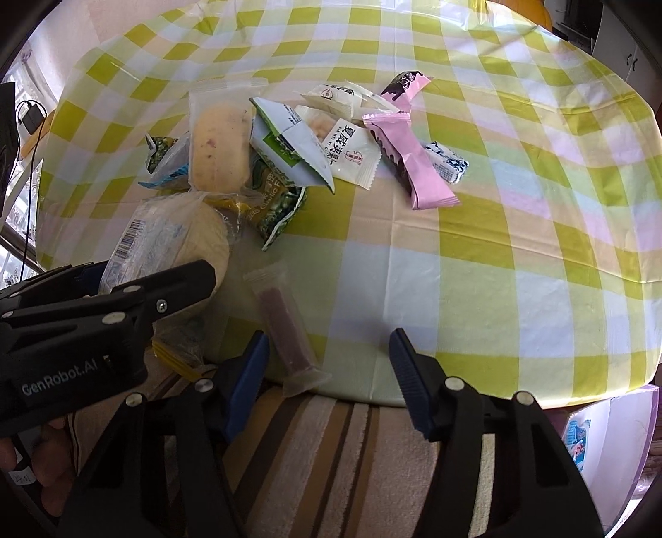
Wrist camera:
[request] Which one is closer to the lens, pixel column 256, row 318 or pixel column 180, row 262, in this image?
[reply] Pixel column 180, row 262.
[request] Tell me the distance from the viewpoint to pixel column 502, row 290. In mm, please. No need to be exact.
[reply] 130 millimeters.
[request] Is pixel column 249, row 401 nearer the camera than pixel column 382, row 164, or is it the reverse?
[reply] Pixel column 249, row 401.
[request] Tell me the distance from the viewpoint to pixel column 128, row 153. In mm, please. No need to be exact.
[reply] 223 millimeters.
